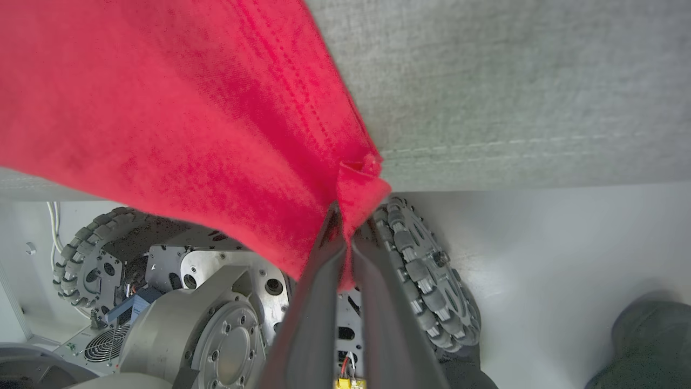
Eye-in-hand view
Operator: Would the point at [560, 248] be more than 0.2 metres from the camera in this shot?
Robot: Yes.
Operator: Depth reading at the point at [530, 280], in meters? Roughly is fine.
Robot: ~0.30 metres.
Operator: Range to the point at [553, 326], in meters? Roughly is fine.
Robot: ~0.31 metres.
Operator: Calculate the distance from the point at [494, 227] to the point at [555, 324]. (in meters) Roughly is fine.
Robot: ~0.14 metres.
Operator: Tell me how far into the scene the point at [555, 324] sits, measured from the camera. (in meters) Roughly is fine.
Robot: ~0.31 metres.
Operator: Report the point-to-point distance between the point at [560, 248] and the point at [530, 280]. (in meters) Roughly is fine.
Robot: ~0.05 metres.
